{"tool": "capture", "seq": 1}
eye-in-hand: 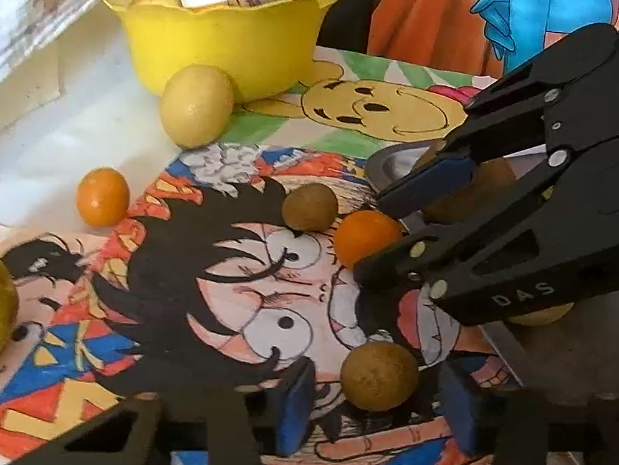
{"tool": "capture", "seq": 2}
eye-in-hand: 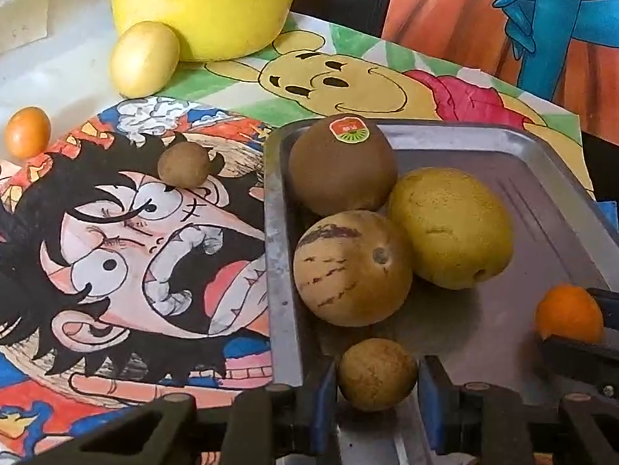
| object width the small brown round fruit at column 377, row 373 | 2.5 cm |
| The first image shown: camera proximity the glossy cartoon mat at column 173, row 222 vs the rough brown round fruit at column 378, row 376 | The rough brown round fruit |
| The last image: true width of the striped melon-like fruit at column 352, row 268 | 4.9 cm |
